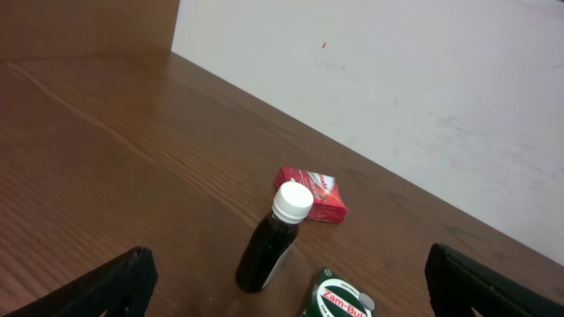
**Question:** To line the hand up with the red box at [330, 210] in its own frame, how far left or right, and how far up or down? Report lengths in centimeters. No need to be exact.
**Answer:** 6 cm right, then 15 cm down.

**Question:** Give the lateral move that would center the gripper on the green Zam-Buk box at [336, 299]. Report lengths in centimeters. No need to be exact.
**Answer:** 5 cm right.

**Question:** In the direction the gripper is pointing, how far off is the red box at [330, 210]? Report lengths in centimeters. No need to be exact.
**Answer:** Roughly 24 cm.

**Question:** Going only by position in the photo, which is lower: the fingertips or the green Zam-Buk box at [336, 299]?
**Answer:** The green Zam-Buk box at [336, 299].

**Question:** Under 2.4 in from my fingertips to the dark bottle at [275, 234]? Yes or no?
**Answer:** No.

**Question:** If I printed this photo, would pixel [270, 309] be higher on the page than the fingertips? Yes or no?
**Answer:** No.

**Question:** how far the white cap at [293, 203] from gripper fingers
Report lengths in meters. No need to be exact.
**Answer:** Roughly 0.12 m.

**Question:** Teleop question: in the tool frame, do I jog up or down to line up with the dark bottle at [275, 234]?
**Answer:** Down.

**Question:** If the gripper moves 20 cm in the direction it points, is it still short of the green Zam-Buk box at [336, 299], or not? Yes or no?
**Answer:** No.

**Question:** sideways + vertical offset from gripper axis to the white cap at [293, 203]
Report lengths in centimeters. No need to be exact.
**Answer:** 1 cm right, then 5 cm down.

